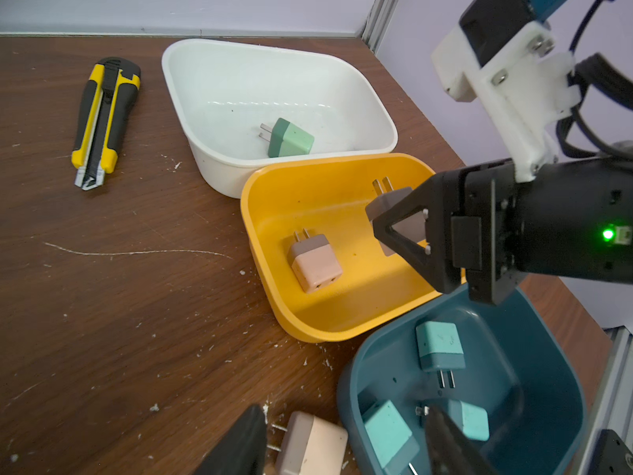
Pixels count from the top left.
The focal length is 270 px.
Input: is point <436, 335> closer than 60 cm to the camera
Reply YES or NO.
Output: YES.
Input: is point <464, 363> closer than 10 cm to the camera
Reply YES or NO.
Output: NO.
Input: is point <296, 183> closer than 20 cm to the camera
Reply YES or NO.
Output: NO.
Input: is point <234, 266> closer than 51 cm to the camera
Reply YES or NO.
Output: YES.
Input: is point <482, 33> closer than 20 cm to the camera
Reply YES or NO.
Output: YES.
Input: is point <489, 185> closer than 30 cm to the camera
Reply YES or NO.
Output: YES.
